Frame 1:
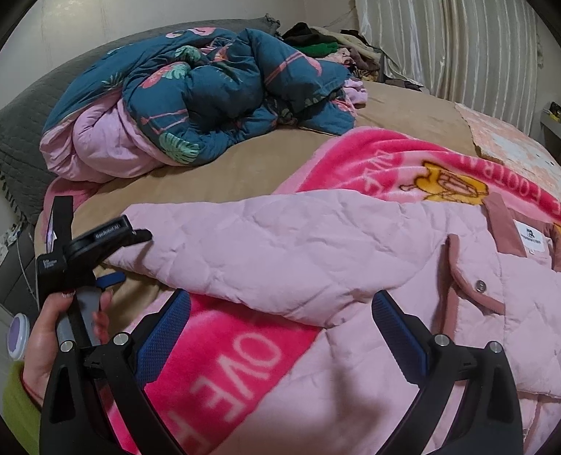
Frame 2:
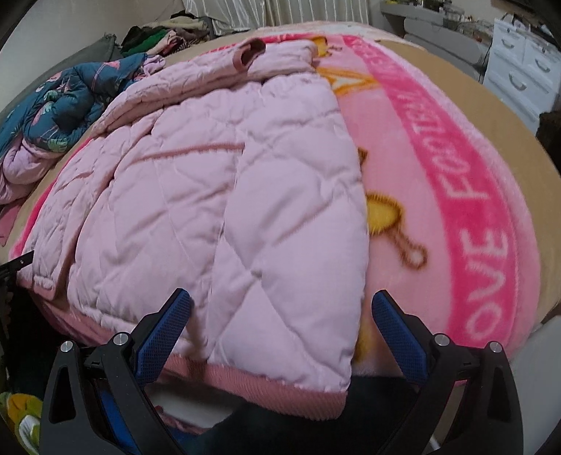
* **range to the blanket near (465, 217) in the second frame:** 134mm
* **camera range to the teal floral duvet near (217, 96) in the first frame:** 496mm
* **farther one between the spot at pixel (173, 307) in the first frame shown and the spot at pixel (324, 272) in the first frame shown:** the spot at pixel (324, 272) in the first frame shown
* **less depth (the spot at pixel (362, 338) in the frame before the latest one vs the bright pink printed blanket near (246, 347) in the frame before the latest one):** the spot at pixel (362, 338) in the frame before the latest one
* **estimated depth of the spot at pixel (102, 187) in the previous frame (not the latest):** 572mm
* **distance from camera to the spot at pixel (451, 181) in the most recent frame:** 155mm
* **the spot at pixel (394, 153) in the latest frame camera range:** 184mm
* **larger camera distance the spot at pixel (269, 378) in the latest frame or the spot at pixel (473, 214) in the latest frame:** the spot at pixel (473, 214) in the latest frame
